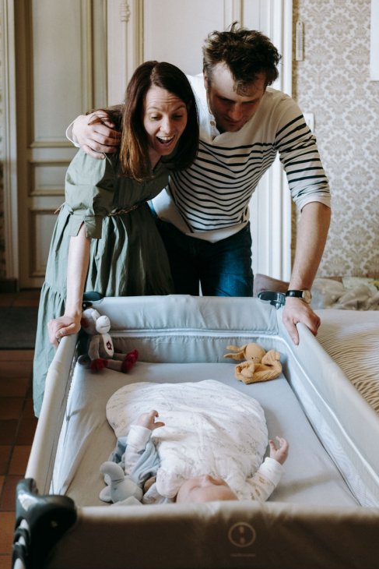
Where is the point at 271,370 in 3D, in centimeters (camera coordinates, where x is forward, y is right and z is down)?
(167, 19, 20)

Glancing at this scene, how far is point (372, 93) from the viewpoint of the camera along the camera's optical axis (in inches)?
143

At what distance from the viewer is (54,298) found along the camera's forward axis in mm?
1836

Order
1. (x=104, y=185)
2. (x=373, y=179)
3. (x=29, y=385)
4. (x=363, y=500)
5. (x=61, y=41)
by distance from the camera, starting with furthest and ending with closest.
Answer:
1. (x=61, y=41)
2. (x=373, y=179)
3. (x=29, y=385)
4. (x=104, y=185)
5. (x=363, y=500)

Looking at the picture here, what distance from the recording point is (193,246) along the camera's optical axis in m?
1.99

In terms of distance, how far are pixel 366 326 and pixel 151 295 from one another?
22.0 inches

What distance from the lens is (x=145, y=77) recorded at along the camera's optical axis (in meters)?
1.53

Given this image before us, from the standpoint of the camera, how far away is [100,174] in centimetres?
154

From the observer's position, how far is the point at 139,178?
5.15 feet

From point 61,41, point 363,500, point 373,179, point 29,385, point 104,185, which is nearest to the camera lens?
point 363,500

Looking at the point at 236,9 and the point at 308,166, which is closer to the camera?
the point at 308,166

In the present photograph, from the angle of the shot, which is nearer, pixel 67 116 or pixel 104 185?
pixel 104 185

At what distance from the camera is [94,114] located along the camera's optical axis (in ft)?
5.22

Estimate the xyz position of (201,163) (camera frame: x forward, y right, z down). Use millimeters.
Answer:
(1782, 31, -297)

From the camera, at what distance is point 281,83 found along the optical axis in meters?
3.60

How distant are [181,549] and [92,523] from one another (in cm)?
10

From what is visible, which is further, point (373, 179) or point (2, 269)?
point (2, 269)

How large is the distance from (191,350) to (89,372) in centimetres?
29

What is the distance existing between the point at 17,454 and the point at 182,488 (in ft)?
4.63

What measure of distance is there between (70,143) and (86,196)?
3224 mm

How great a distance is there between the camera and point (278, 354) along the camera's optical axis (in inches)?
67.3

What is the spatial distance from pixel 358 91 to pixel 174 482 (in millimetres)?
2949

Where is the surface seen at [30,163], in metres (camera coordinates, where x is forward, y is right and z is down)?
(4.71, -1.03, -0.78)
